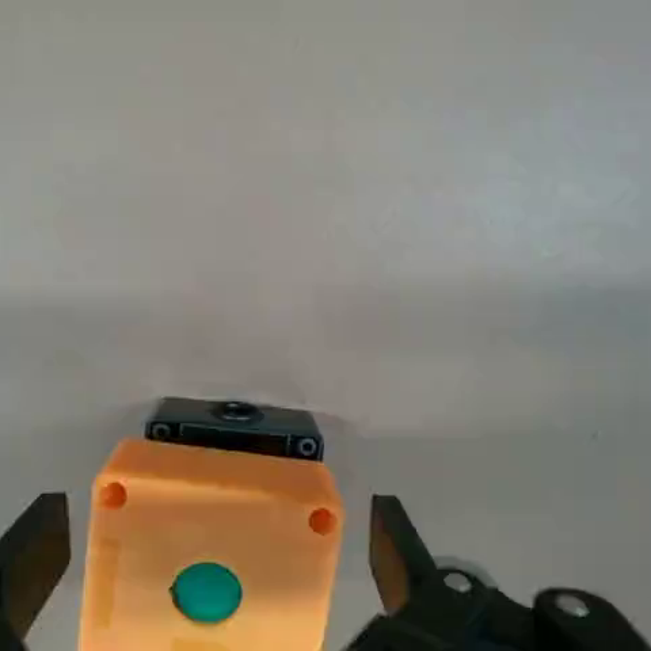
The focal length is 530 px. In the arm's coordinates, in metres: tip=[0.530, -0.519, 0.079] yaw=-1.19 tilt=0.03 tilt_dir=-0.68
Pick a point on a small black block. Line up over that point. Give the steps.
Small black block: at (233, 427)
Going straight down, the gripper lands at: (222, 503)
Error right in the picture ≈ 0.002 m
Error up in the picture ≈ 0.009 m
Picture right, in the arm's axes = (cos(yaw), sin(yaw)) = (cos(-1.19), sin(-1.19)) = (0.372, -0.928)
Picture up, in the arm's axes = (-sin(yaw), cos(yaw)) = (0.928, 0.372)
Move = error right * picture right + error up * picture up = 0.002 * (0.372, -0.928) + 0.009 * (0.928, 0.372) = (0.009, 0.001) m
Goal = tip + move = (0.530, -0.519) + (0.009, 0.001) = (0.539, -0.518) m
Length of the move = sqrt(0.009^2 + 0.001^2) = 0.009 m
Lined up before moving (within 0.02 m)? 0.009 < 0.02, so yes
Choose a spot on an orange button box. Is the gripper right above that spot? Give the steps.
Orange button box: at (214, 544)
Going straight down, the gripper lands at: (222, 503)
Error right in the picture ≈ -0.001 m
Error up in the picture ≈ -0.011 m
Picture right, in the arm's axes = (cos(yaw), sin(yaw)) = (cos(-1.19), sin(-1.19)) = (0.372, -0.928)
Picture up, in the arm's axes = (-sin(yaw), cos(yaw)) = (0.928, 0.372)
Move = error right * picture right + error up * picture up = -0.001 * (0.372, -0.928) + (-0.011) * (0.928, 0.372) = (-0.011, -0.003) m
Goal = tip + move = (0.530, -0.519) + (-0.011, -0.003) = (0.519, -0.522) m
Length of the move = sqrt((-0.011)^2 + (-0.003)^2) = 0.011 m
Lined up (within 0.02 m)? 0.011 < 0.02, so yes
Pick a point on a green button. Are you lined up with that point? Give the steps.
Green button: at (209, 594)
Going straight down, the gripper lands at: (222, 503)
Error right in the picture ≈ -0.003 m
Error up in the picture ≈ -0.027 m
Picture right, in the arm's axes = (cos(yaw), sin(yaw)) = (cos(-1.19), sin(-1.19)) = (0.372, -0.928)
Picture up, in the arm's axes = (-sin(yaw), cos(yaw)) = (0.928, 0.372)
Move = error right * picture right + error up * picture up = -0.003 * (0.372, -0.928) + (-0.027) * (0.928, 0.372) = (-0.026, -0.007) m
Goal = tip + move = (0.530, -0.519) + (-0.026, -0.007) = (0.504, -0.526) m
Length of the move = sqrt((-0.026)^2 + (-0.007)^2) = 0.027 m
Lined up (within 0.02 m)? 0.027 >= 0.02, so no
